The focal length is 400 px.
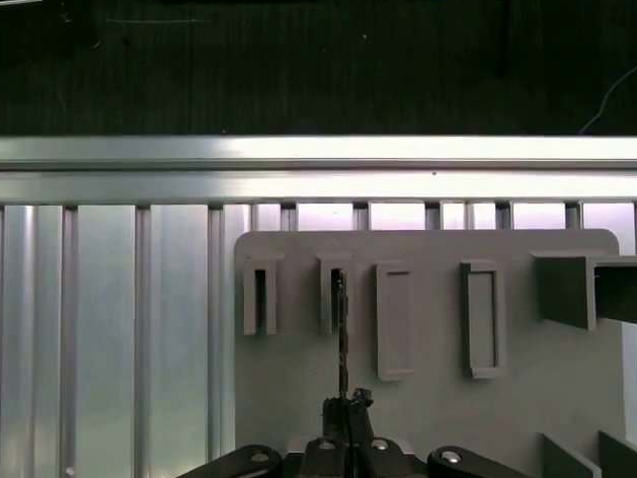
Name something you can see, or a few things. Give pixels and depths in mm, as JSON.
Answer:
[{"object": "grey holder", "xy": [428, 410], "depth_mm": 209}]

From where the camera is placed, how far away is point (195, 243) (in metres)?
0.215

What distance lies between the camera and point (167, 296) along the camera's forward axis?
0.213m

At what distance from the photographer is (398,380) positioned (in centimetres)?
19.8

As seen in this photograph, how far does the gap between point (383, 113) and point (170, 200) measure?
0.890 meters

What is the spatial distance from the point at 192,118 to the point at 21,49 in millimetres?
472

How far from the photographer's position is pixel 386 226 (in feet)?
0.714

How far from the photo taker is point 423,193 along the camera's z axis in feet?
0.723

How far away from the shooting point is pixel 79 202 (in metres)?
0.214

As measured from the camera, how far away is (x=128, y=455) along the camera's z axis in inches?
8.24

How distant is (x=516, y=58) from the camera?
104.4cm

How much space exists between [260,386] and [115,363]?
0.258ft

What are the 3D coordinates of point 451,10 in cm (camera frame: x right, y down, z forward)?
(34.5, -59.4, 104.2)

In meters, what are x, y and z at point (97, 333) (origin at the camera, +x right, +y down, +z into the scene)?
(-0.118, 0.050, 0.211)

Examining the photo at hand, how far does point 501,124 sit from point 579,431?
97.2 cm

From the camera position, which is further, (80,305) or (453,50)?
(453,50)

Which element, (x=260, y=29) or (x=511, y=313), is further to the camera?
(x=260, y=29)
